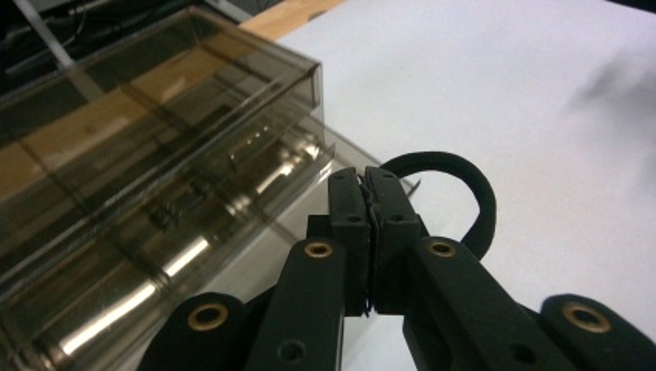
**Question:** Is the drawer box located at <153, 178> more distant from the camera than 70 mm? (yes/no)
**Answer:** yes

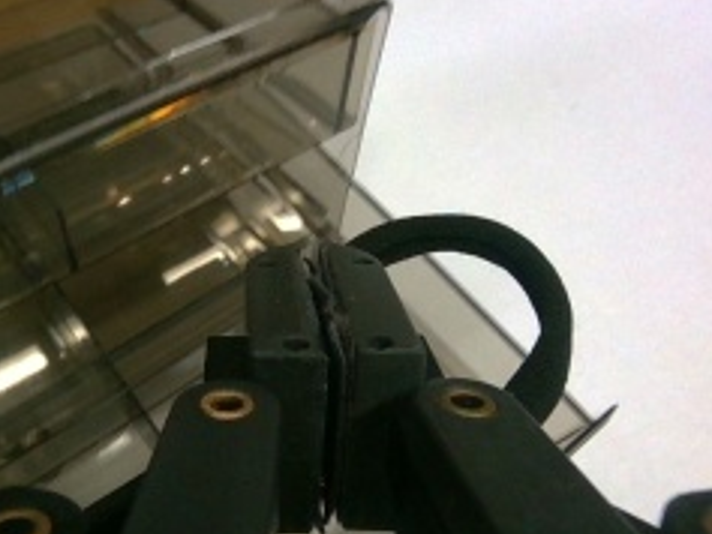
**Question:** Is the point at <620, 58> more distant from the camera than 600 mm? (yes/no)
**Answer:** no

